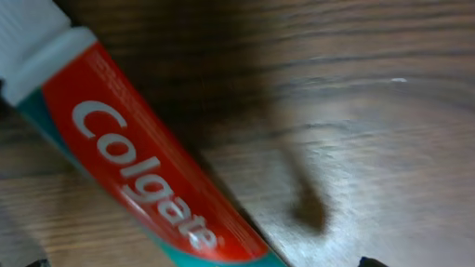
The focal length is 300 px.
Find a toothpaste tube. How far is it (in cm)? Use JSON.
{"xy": [69, 89], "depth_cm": 6.1}
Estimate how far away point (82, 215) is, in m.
0.09
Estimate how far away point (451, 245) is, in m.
0.12
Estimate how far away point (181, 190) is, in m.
0.07
